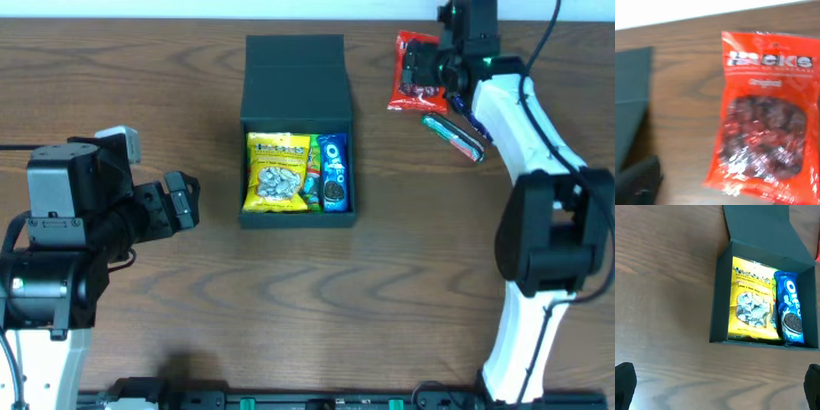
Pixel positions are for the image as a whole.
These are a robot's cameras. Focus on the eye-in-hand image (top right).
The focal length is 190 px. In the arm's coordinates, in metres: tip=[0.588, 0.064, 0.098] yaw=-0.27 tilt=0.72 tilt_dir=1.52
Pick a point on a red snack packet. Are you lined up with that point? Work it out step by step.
Red snack packet: at (771, 119)
Spot straight below the gripper: (753, 162)
Error right in the picture ≈ 0.016 m
Error up in the picture ≈ 0.039 m
Picture right, in the arm's axes = (cos(yaw), sin(yaw)) = (cos(-0.27), sin(-0.27)) = (0.964, -0.267)
Picture up, in the arm's axes = (-sin(yaw), cos(yaw)) = (0.267, 0.964)
Move = error right * picture right + error up * picture up = 0.016 * (0.964, -0.267) + 0.039 * (0.267, 0.964) = (0.026, 0.033) m
New position = tip + move = (0.588, 0.064) + (0.026, 0.033) = (0.614, 0.097) m
Length of the move = sqrt(0.026^2 + 0.033^2) = 0.042 m
Lined up (within 0.02 m)? 0.042 >= 0.02, so no
